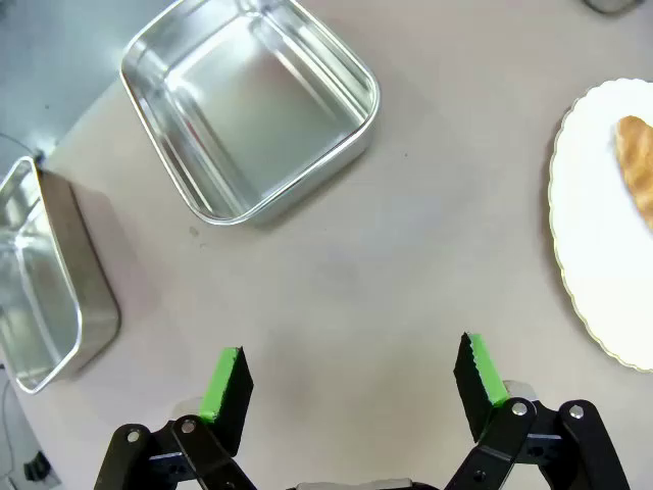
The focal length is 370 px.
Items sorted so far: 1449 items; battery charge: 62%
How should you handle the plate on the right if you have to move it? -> Grip it gently by the rim and keep it level so the food on it doesn't slide off.
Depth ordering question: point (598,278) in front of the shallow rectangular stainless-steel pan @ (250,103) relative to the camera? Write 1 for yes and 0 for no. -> 1
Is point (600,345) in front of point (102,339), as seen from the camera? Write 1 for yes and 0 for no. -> 1
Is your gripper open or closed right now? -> It's open
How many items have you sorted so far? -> I have sorted 1449 items so far.
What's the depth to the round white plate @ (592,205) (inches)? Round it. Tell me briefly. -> 8 in from the camera.
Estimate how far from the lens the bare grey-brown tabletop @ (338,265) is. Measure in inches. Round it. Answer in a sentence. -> It's 9 in away.
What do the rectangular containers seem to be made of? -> Shiny metal, likely stainless steel
